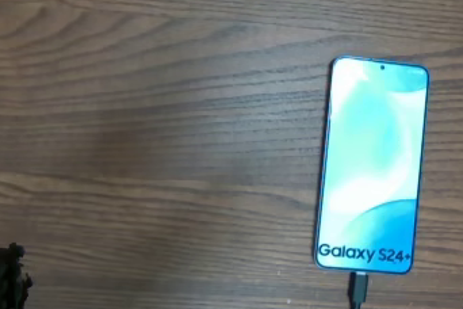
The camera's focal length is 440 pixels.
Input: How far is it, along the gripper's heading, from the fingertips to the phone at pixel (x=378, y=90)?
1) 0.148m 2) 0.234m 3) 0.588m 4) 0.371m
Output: 2
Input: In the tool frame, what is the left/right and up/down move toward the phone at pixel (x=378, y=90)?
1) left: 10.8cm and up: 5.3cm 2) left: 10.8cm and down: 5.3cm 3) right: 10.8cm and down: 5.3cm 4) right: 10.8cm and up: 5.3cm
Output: 3
